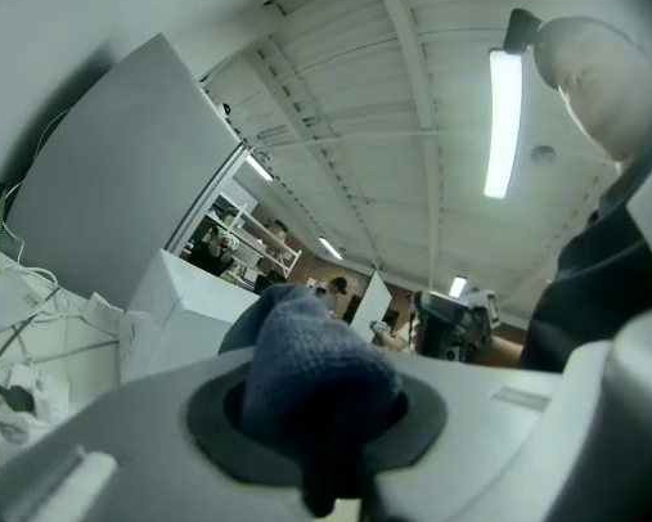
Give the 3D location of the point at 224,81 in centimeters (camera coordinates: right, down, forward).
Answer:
(-126.8, -235.5, 171.5)

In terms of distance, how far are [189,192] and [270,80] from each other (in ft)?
6.425

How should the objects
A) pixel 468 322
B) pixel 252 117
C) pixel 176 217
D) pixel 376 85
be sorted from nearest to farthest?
pixel 468 322 < pixel 176 217 < pixel 376 85 < pixel 252 117

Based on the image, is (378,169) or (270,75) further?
(378,169)

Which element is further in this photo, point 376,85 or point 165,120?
point 376,85

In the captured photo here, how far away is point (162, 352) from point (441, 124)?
2172 mm

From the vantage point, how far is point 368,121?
1710mm

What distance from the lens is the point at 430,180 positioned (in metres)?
1.853

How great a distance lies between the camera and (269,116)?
84.05 inches

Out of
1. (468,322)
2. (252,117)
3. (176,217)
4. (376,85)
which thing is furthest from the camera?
(252,117)

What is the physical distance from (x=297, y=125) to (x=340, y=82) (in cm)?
77.0

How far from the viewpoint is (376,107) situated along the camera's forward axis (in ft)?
4.980

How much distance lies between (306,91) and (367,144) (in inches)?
35.10

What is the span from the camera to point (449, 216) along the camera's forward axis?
2.435 m

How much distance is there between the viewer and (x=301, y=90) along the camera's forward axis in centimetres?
161.9

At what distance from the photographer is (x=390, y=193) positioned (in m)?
2.648

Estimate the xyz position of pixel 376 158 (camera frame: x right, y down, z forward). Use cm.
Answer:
(63.2, -122.8, 216.2)

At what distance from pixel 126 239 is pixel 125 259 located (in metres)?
0.066

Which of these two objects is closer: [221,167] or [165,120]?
[165,120]

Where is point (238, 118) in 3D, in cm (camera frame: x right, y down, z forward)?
(-132.3, -223.1, 238.2)

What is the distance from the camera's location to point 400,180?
7.579 feet

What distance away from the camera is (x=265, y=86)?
4.989 feet

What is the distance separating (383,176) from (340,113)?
38.79 inches
